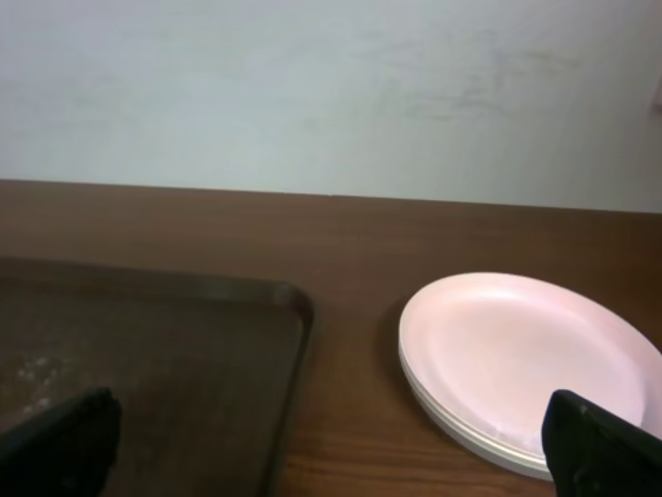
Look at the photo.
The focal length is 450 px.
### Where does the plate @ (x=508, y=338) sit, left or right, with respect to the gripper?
Right.

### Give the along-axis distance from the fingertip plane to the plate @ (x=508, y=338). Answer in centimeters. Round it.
Roughly 23 centimeters.

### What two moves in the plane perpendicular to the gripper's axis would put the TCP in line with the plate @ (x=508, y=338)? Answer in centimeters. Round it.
Right by 14 centimeters, down by 15 centimeters.

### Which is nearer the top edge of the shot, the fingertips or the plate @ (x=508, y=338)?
The plate @ (x=508, y=338).

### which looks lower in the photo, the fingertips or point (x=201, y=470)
Point (x=201, y=470).

